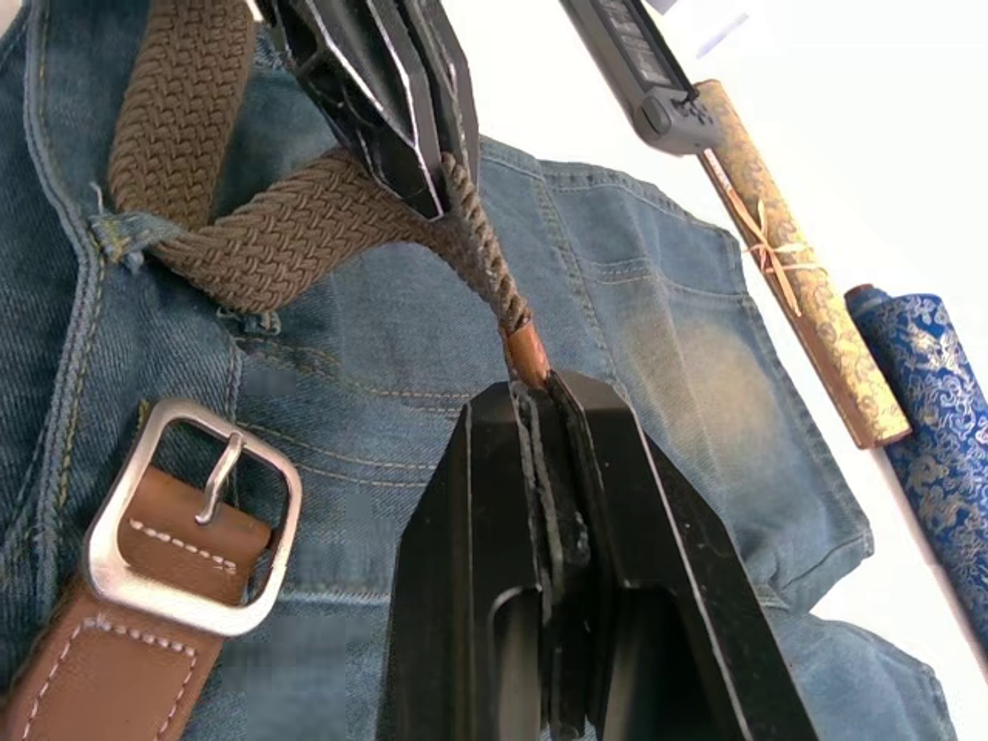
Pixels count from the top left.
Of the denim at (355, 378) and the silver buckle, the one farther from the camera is the denim.
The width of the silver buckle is 4 centimeters.
